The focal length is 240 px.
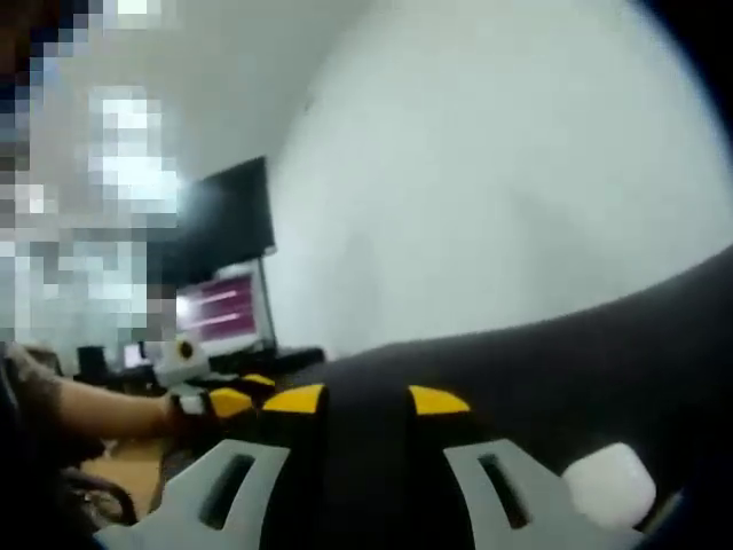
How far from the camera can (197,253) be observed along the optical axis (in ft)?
2.285

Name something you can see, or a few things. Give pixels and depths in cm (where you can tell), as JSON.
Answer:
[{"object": "white charging case", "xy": [611, 484]}, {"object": "dark monitor", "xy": [223, 218], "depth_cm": 70.0}, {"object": "table", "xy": [550, 368], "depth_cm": 19.6}, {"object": "lit screen", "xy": [219, 316], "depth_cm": 70.0}]

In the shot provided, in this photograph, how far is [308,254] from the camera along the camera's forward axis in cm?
135.9

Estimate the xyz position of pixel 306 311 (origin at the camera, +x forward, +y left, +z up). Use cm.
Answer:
(146.8, 37.1, -21.4)

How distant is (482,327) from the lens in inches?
22.82

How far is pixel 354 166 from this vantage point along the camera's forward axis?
0.942 meters

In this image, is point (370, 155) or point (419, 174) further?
point (370, 155)

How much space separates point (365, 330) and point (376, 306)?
13.7 centimetres

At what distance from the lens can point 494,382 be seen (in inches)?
9.14

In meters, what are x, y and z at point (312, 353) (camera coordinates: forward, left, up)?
(1.319, 0.309, -0.440)

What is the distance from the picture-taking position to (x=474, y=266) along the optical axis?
0.584 metres

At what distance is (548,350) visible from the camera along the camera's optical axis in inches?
9.85

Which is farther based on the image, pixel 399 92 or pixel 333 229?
pixel 333 229

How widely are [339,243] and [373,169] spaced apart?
38.1cm

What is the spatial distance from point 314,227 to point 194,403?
46.29 inches

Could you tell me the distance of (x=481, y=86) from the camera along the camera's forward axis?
440 millimetres

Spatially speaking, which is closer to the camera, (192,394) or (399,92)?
(192,394)

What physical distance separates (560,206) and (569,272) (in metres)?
0.139
